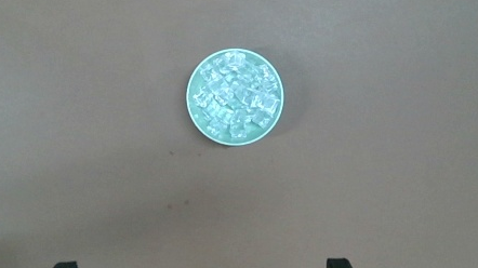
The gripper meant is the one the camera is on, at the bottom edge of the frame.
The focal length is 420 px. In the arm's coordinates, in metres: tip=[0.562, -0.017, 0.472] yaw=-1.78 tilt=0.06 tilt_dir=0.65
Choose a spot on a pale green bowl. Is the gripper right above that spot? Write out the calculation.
Pale green bowl: pixel (254, 132)
Where the gripper would land: (235, 133)
Offset right in the picture ≈ 0.027 m
Offset up in the picture ≈ 0.002 m
Picture right, in the arm's axes = (cos(yaw), sin(yaw)) = (cos(-1.78), sin(-1.78)) = (-0.208, -0.978)
Picture up, in the arm's axes = (-sin(yaw), cos(yaw)) = (0.978, -0.208)
Move = offset right * picture right + offset up * picture up = 0.027 * (-0.208, -0.978) + 0.002 * (0.978, -0.208) = (-0.004, -0.027) m
New position = tip + move = (0.562, -0.017) + (-0.004, -0.027) = (0.558, -0.044) m
Length of the move = sqrt((-0.004)^2 + (-0.027)^2) = 0.027 m
Lined up (within 0.02 m)? 0.027 >= 0.02, so no
